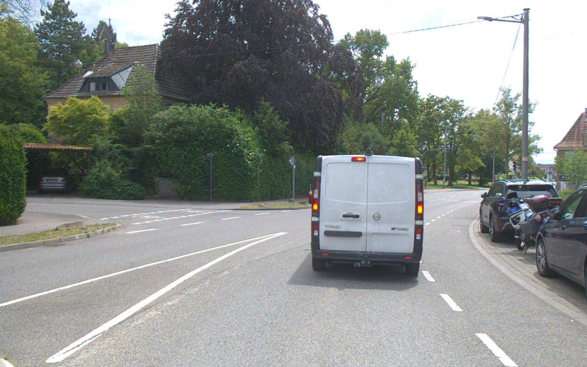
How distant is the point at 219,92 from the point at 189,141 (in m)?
8.42

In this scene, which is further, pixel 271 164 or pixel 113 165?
pixel 271 164

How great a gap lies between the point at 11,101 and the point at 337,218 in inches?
2247

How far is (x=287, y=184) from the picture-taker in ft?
126

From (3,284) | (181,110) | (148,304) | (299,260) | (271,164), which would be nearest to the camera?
(148,304)

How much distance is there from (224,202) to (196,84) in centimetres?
1276

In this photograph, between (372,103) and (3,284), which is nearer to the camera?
(3,284)

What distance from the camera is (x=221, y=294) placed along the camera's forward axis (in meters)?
7.14

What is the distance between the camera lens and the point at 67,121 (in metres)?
33.2

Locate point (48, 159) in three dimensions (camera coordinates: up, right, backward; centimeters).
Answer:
(148, -1610, -3517)

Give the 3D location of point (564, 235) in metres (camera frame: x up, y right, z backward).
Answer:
(-0.74, 4.08, -7.92)

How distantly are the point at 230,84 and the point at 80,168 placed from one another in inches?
443

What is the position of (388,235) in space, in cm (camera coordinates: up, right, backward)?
(-76, 148, -823)

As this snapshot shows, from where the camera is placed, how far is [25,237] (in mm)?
14008

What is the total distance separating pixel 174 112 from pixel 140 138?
2.76 metres

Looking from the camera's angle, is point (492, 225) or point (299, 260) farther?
point (492, 225)

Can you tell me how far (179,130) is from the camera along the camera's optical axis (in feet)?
104

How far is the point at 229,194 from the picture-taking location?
3281cm

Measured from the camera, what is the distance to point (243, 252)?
36.4 feet

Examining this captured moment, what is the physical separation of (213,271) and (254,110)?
3210cm

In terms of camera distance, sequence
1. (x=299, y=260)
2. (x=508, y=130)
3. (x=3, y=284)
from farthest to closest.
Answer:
(x=508, y=130), (x=299, y=260), (x=3, y=284)

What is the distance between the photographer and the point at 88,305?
633 cm

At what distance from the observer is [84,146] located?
32.7m
